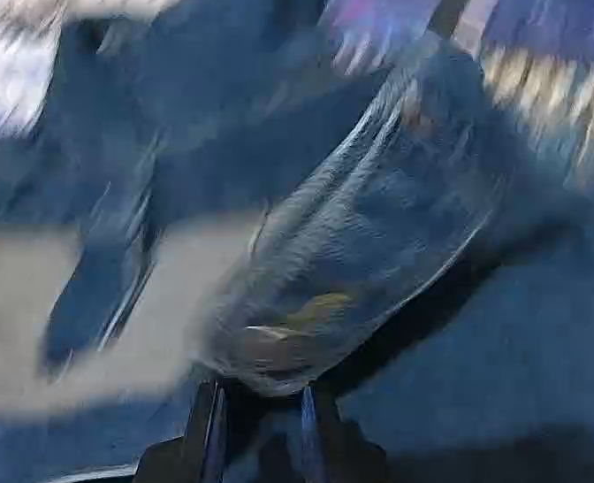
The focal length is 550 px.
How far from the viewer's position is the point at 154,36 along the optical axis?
0.853 ft

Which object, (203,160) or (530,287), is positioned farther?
(203,160)

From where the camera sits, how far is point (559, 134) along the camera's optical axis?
188 millimetres

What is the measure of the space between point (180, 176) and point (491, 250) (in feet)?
0.484

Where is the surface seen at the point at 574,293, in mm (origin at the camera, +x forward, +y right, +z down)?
(148, 84, 15)

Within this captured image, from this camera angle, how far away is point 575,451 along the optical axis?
0.132 meters

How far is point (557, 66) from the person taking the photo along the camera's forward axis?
0.194m

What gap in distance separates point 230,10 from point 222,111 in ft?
0.150

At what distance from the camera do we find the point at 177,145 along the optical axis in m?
0.251

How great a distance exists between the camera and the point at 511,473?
0.134m

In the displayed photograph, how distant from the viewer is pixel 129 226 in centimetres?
25.0

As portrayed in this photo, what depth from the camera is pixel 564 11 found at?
214 mm

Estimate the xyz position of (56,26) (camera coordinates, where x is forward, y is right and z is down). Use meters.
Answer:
(0.366, -0.183, -0.167)

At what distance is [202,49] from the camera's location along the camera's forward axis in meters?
0.235

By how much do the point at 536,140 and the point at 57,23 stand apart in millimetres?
353

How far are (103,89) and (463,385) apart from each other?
0.236 metres

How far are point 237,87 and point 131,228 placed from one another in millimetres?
83

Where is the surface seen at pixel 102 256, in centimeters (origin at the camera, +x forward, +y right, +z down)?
(24.8, -9.3, 0.7)

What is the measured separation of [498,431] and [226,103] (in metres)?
0.171
